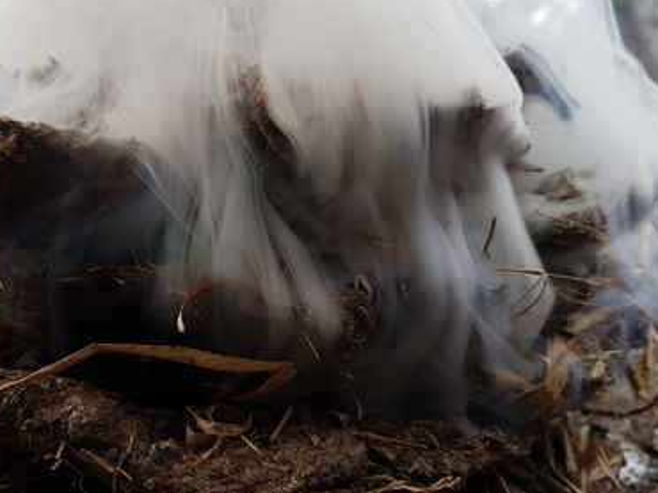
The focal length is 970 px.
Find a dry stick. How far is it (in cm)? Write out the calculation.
Pixel: (548, 274)
Edge pixels: (497, 267), (601, 283)
Size in the image = sqrt((601 - 497)**2 + (283 - 267)**2) = 105 px
True size ~ 5.1 cm
Distance = focal length * true size / size in the image = 970 * 5.1 / 105 = 47.1 cm
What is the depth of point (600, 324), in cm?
52.5
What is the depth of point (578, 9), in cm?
52.0
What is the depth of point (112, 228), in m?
0.42
